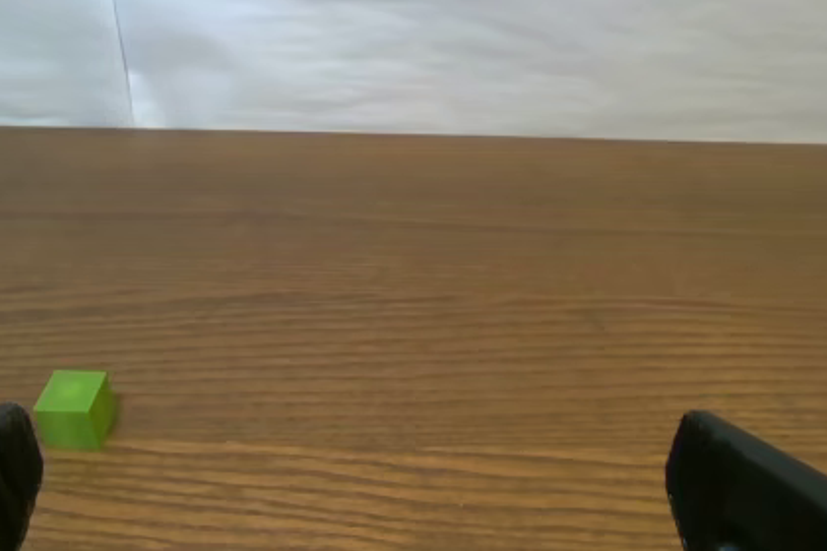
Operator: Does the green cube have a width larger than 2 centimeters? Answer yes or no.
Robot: Yes
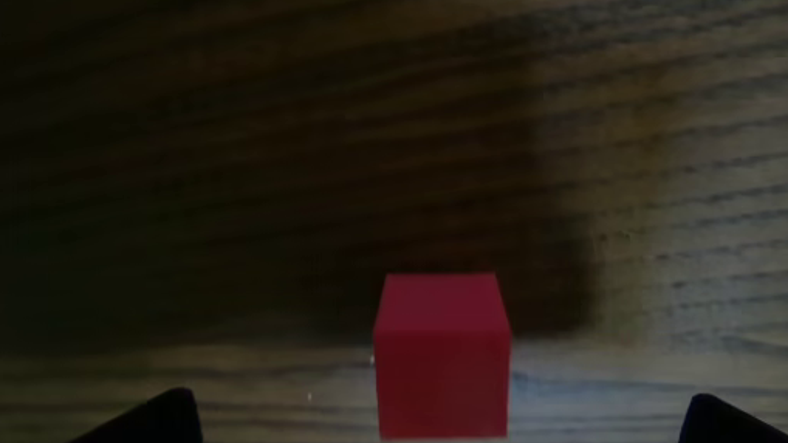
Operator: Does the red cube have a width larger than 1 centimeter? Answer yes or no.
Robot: Yes
